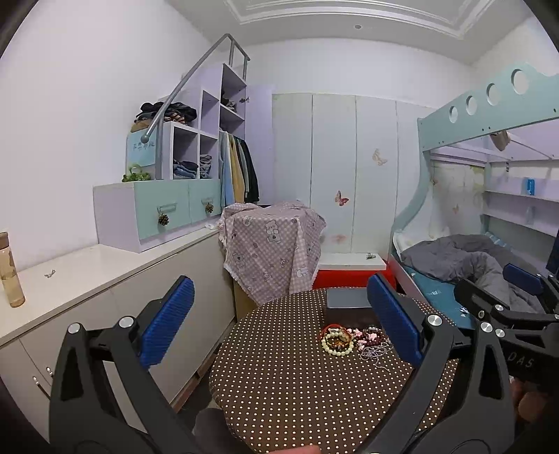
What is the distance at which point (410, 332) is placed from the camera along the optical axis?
0.205ft

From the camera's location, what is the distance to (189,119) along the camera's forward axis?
41.89 inches

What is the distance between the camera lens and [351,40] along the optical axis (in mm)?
1572

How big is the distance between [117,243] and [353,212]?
5.765ft

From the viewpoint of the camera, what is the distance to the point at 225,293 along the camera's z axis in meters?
1.281

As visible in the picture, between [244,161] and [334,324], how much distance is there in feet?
4.716

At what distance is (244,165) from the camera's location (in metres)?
1.632

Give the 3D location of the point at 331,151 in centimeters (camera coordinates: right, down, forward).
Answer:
(44.2, -56.1, 179.5)

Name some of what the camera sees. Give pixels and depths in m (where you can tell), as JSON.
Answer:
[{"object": "bottle", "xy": [11, 276]}, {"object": "box", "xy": [348, 299], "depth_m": 0.464}]

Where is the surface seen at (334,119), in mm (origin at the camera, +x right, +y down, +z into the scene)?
(480, -852, 1742)

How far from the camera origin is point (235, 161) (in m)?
1.470

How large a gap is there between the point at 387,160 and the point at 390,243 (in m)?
0.744

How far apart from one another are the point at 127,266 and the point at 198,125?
886mm

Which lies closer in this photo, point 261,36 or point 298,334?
point 298,334

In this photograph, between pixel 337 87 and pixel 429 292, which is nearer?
pixel 429 292

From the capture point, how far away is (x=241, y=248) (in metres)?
1.285

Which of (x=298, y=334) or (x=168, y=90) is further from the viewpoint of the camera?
(x=168, y=90)

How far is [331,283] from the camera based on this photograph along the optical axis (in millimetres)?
1603
